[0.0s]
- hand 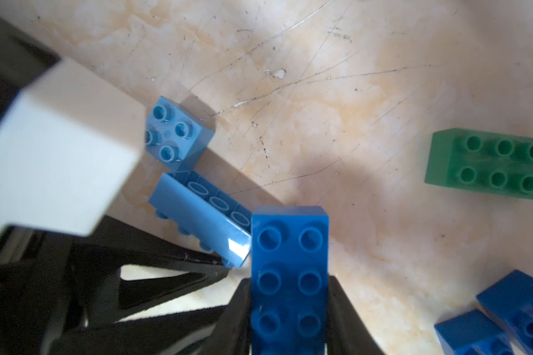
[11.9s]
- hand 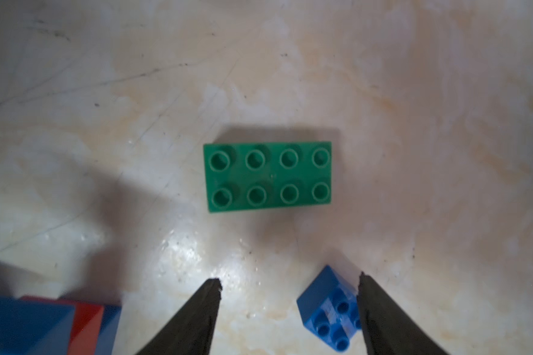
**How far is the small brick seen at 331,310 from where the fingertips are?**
4.1 cm.

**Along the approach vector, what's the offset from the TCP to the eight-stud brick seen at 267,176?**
2.9 cm.

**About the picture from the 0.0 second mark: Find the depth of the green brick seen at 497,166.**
11.4 cm.

